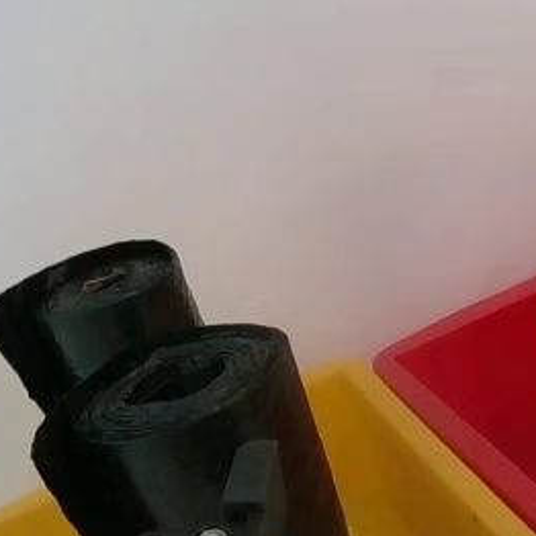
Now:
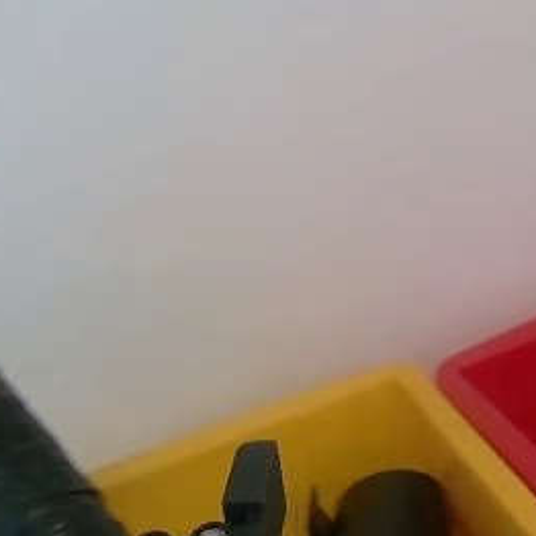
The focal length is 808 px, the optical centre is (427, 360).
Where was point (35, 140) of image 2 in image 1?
out of view
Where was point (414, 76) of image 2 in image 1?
[333, 97]
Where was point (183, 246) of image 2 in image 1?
hidden
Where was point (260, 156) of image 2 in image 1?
[199, 179]
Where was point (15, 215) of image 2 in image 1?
out of view
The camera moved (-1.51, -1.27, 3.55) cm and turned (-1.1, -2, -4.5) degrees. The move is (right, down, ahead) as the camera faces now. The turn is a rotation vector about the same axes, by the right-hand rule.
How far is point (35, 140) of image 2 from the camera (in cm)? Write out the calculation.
Same point in image 1: out of view, so can't triangulate
Depth: about 29.6 cm
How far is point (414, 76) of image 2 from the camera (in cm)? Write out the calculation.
Same point in image 1: (333, 97)
Lens distortion: small
Without the rotation = (333, 97) rotated by (1.1, 2, 4.5) degrees = (383, 75)
Shift in x = 383 - 414 = -31 px
Pixels from centre = 383 - 427 = -44 px
Depth = (focal length * move right - pixels from centre * move ahead) / shift = (808 * (-1.51) - (-44) * 3.55) / (-31) = (-1220.08 - (-156.2)) / (-31) = -1063.88 / (-31) = 34.3 cm
